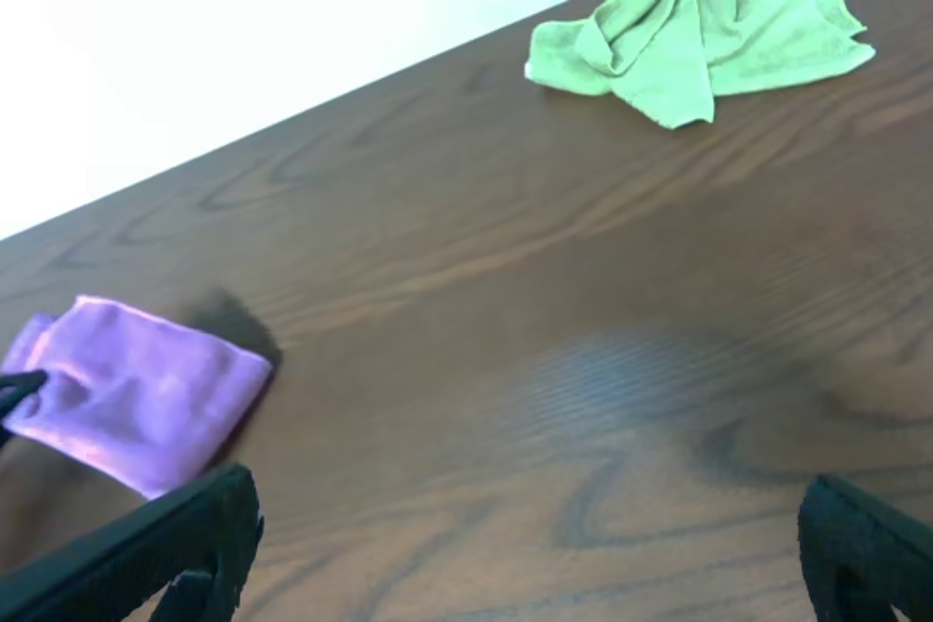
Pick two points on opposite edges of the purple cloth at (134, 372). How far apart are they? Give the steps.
True size ≈ 11.6 cm
Edge pixels: (90, 463), (160, 319)
Apparent size = √((160 − 90)² + (463 − 319)²) = 160 px
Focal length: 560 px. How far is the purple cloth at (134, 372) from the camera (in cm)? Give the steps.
Depth = focal length × true size / apparent size = 560 × 11.6 / 160 = 40.6 cm
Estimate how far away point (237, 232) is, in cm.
58.7
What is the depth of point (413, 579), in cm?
34.2
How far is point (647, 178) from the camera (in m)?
0.462
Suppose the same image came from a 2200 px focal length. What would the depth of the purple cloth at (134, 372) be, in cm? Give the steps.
Depth = focal length × true size / apparent size = 2200 × 11.6 / 160 = 159.5 cm
